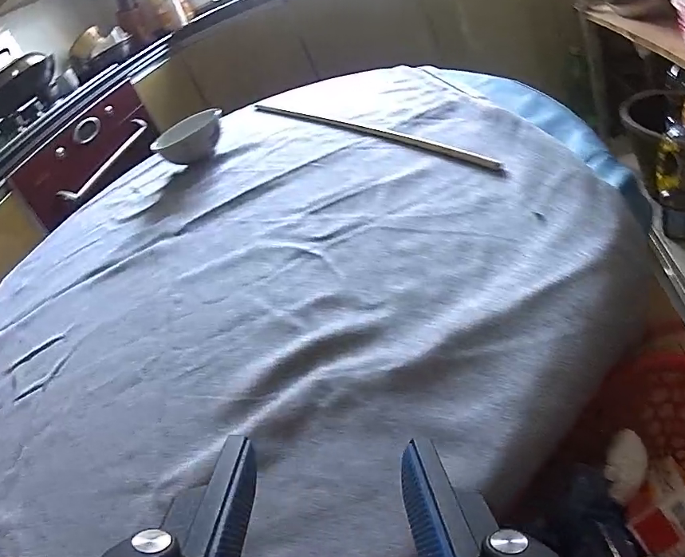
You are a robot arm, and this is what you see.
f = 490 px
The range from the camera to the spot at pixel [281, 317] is 14.3 inches.
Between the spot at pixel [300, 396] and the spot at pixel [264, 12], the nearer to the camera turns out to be the spot at pixel [300, 396].
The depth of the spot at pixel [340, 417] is 10.7 inches.
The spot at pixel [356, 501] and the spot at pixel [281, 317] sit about 6.6 inches from each other.
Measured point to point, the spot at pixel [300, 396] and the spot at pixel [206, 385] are 3.3 inches apart.
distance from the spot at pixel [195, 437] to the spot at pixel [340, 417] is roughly 4.0 inches
